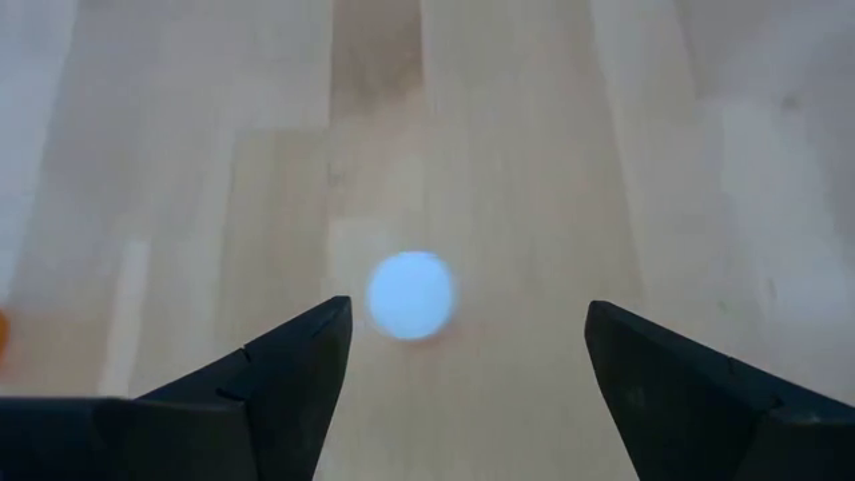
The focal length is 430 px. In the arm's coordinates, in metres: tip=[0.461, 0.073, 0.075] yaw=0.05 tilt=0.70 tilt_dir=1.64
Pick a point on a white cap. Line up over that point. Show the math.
White cap: pixel (410, 294)
Spot straight below the gripper: (460, 353)
Error right in the picture ≈ -0.017 m
Error up in the picture ≈ 0.010 m
Picture right, in the arm's axes = (cos(yaw), sin(yaw)) = (cos(0.05), sin(0.05)) = (0.999, 0.050)
Picture up, in the arm's axes = (-sin(yaw), cos(yaw)) = (-0.050, 0.999)
Move = error right * picture right + error up * picture up = -0.017 * (0.999, 0.050) + 0.010 * (-0.050, 0.999) = (-0.017, 0.009) m
New position = tip + move = (0.461, 0.073) + (-0.017, 0.009) = (0.444, 0.082) m
Length of the move = sqrt((-0.017)^2 + 0.009^2) = 0.019 m
Lined up already (within 0.02 m)? 0.019 < 0.02, so yes
